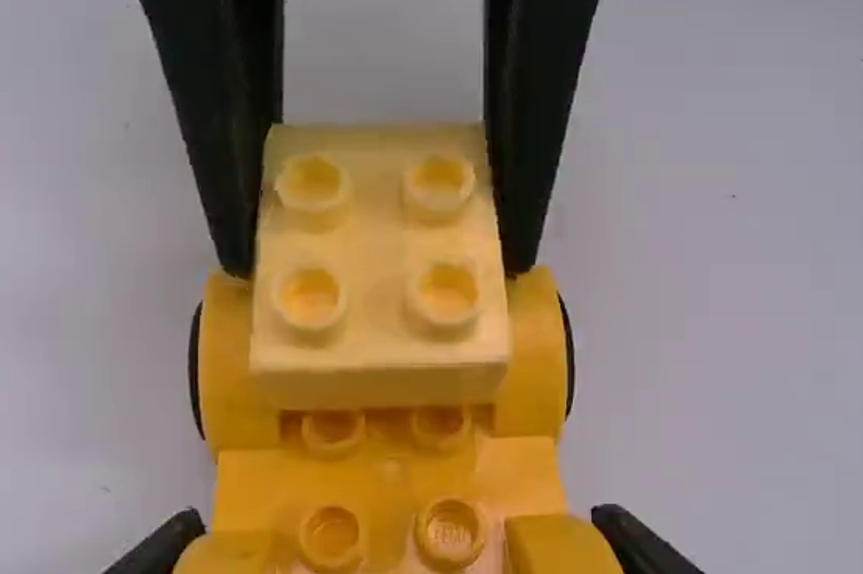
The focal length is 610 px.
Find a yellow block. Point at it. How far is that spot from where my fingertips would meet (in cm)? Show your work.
Where the fingertips would meet: at (401, 542), depth ≈ 9.5 cm
Yellow block: at (380, 295), depth ≈ 7.8 cm
Forward = object depth − fingertip depth = 7.8 − 9.5 = -1.7 cm
Right of the fingertips ≈ -0.3 cm
Down from the fingertips ≈ -3.8 cm
Total distance = √(forward² + right² + down²) = √((-1.7)² + (-0.3)² + (-3.8)²) = 4.2 cm
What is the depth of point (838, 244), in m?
0.148
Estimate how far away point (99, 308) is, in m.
0.131
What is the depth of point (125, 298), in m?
0.133
